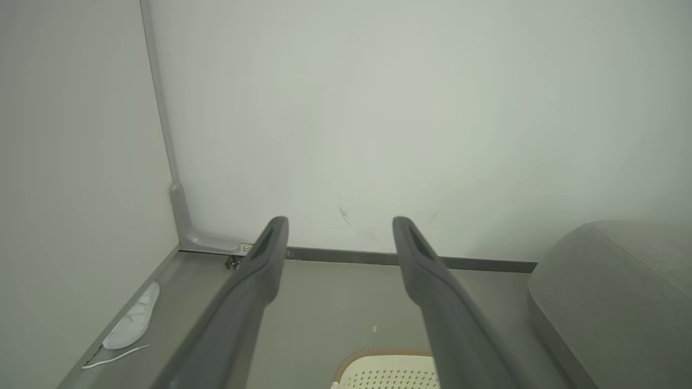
(1) Estimate the camera's range to the spot at pixel (120, 183). Answer in meters. Return JSON.
Solution: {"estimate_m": 0.482}
(2) Estimate the camera's range to the spot at pixel (118, 265). Answer in meters. Return JSON.
Solution: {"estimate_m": 0.490}
(3) Estimate the camera's range to the spot at pixel (82, 300). Answer in meters. Return JSON.
Solution: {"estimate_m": 0.413}
(4) Estimate the camera's range to the spot at pixel (611, 110). Answer in meters. Return JSON.
Solution: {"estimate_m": 0.604}
(5) Estimate the camera's range to the spot at pixel (551, 320). Answer in meters. Return JSON.
Solution: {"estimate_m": 0.555}
